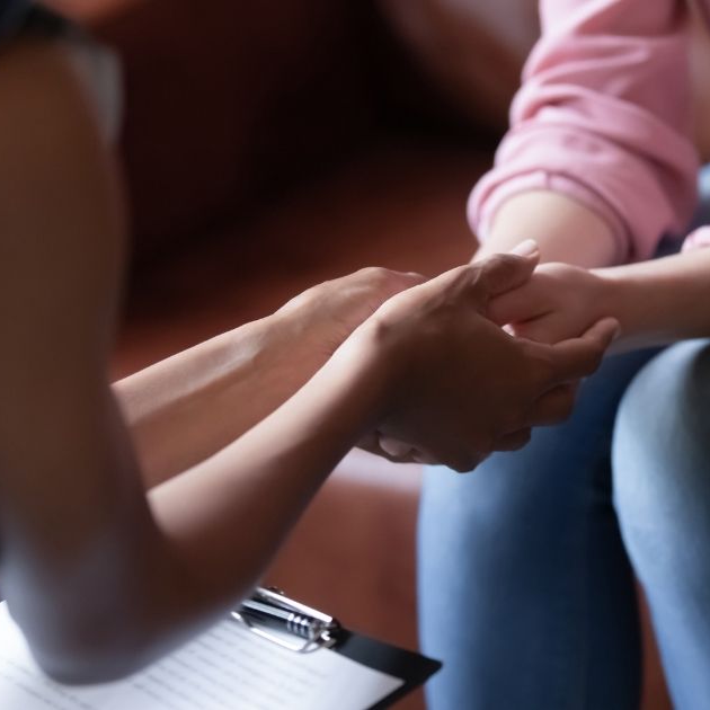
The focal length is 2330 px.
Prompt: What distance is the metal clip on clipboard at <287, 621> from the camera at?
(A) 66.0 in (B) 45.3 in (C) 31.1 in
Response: (A)

